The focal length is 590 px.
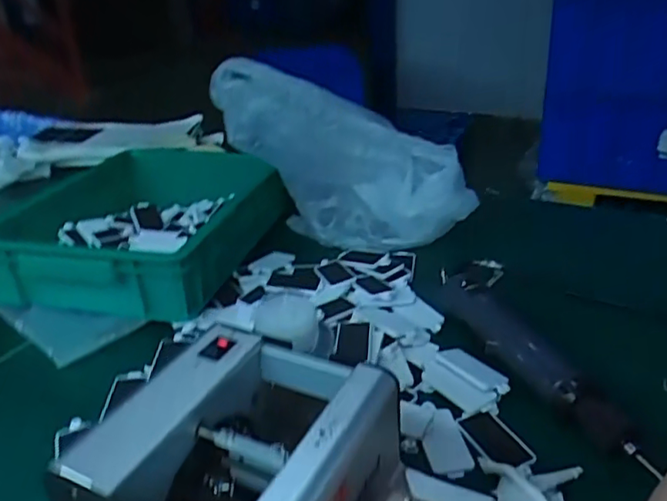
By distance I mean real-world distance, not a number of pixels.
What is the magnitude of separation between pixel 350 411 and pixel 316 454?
31mm

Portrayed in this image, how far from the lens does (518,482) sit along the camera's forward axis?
0.374 metres

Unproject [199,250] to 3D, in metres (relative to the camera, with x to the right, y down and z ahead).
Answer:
(-0.136, 0.000, 0.600)

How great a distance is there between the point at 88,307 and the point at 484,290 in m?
0.406

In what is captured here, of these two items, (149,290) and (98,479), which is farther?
(149,290)

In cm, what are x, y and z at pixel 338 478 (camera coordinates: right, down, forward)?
(0.2, 10.3, 26.7)

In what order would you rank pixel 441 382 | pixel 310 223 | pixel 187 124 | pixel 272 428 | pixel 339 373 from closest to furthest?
pixel 339 373, pixel 272 428, pixel 441 382, pixel 310 223, pixel 187 124

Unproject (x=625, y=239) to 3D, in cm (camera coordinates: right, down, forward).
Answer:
(38.4, -1.5, 77.7)

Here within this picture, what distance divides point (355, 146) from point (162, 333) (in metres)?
0.291

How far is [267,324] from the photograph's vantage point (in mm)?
375

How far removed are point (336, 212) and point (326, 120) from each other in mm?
126

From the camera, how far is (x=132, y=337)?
1.958 ft

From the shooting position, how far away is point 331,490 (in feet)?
0.856

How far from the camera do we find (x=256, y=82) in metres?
0.646

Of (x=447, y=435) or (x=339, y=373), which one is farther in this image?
(x=447, y=435)

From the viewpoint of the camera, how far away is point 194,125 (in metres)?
1.087

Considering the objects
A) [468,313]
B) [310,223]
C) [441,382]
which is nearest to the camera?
[441,382]

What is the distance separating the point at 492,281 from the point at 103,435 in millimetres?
452

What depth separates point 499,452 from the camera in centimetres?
43.7

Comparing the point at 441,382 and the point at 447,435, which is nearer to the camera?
the point at 447,435

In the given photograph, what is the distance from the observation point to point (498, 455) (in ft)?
1.428

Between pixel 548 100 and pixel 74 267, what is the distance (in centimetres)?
241.0

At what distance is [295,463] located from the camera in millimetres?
264
